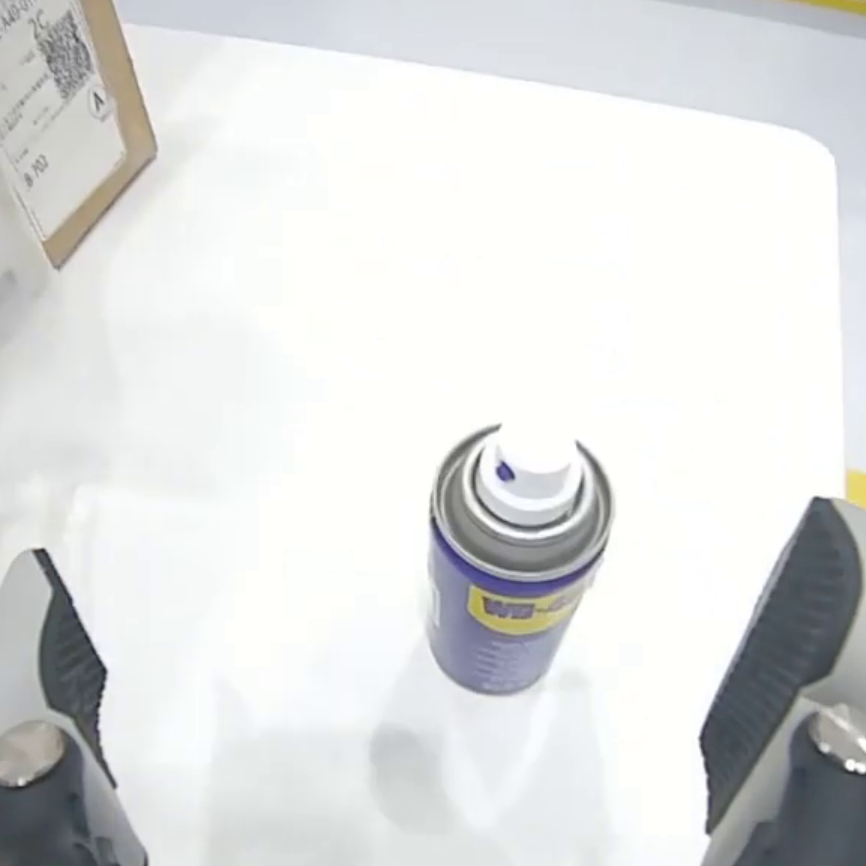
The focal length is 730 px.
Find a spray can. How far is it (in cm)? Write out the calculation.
Location: (518, 574)
Opposite edges: (428, 548), (593, 577)
Size in pixels = √((593 − 428)² + (577 − 548)²) = 168 px
Physical size ≈ 4.0 cm
Distance from the camera = focal length × physical size / size in pixels = 730 × 4.0 / 168 = 17.4 cm
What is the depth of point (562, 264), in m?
0.34
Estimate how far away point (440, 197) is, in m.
0.37
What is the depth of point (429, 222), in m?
0.36
